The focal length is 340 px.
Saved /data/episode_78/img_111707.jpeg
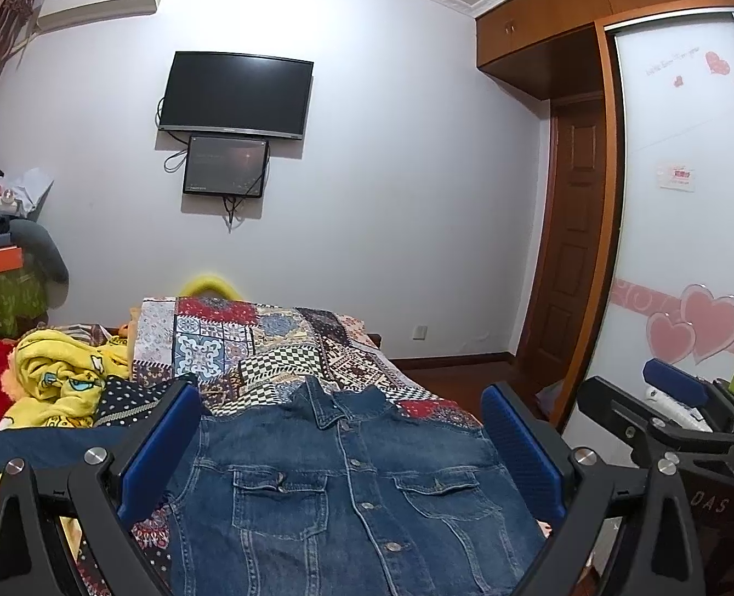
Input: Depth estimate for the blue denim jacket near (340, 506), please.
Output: about 36 centimeters
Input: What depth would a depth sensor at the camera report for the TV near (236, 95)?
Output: about 129 centimeters
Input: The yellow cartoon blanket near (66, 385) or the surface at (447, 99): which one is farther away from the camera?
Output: the surface at (447, 99)
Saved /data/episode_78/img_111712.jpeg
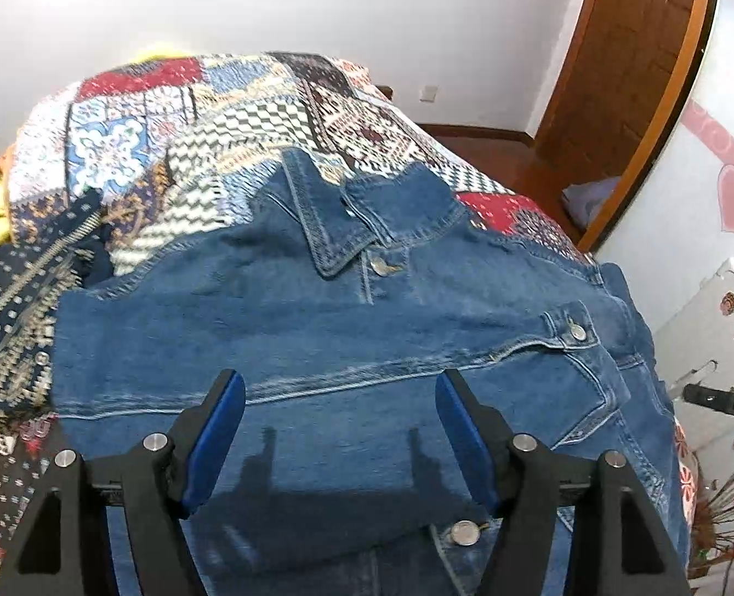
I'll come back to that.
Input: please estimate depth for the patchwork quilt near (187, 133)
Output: about 36 centimeters
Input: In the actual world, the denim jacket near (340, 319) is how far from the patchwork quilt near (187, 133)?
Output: about 34 centimeters
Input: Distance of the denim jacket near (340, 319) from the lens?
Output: about 23 centimeters
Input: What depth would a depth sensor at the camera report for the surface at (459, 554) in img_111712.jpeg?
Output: about 13 centimeters
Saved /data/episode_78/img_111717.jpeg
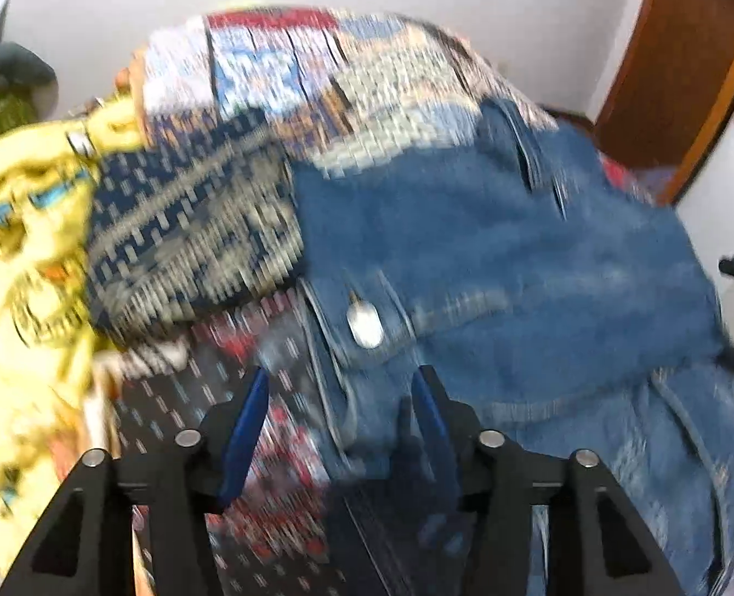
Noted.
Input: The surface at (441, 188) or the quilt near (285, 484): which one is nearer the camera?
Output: the quilt near (285, 484)
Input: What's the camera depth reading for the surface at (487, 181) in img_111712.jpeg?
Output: about 48 centimeters
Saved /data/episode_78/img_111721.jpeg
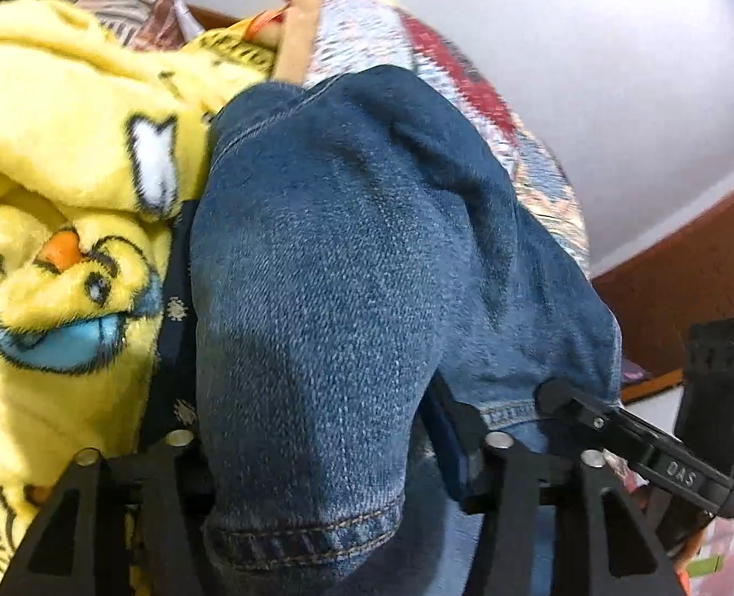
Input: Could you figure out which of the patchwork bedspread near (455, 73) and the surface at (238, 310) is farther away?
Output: the patchwork bedspread near (455, 73)
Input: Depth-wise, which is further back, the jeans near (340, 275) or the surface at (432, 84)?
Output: the surface at (432, 84)
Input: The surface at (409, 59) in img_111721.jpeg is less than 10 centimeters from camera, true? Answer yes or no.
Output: no
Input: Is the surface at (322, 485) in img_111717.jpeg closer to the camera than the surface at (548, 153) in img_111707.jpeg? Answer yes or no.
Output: yes
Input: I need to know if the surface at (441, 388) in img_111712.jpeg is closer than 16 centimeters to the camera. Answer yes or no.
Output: yes
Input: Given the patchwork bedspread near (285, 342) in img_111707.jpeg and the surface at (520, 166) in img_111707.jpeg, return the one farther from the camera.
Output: the surface at (520, 166) in img_111707.jpeg
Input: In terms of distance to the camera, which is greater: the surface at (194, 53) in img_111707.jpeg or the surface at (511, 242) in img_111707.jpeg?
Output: the surface at (511, 242) in img_111707.jpeg
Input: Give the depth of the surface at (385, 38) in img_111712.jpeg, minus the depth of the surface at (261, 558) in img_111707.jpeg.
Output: 90 centimeters
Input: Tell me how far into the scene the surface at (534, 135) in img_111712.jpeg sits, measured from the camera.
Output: about 184 centimeters
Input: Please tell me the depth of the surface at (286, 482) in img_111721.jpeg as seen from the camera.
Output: about 7 centimeters
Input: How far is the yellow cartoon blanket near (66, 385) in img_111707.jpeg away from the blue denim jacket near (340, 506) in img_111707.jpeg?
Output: about 53 centimeters
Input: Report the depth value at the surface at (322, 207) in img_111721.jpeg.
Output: about 9 centimeters
